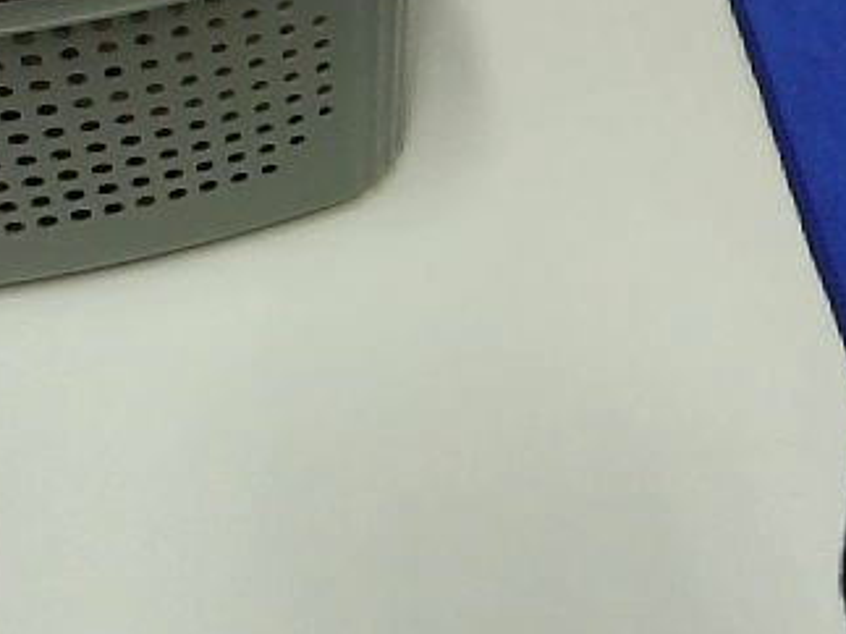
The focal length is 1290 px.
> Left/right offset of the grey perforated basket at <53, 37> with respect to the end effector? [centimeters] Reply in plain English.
From here, 9.5 centimetres left.
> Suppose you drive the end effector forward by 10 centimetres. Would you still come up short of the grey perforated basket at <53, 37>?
yes
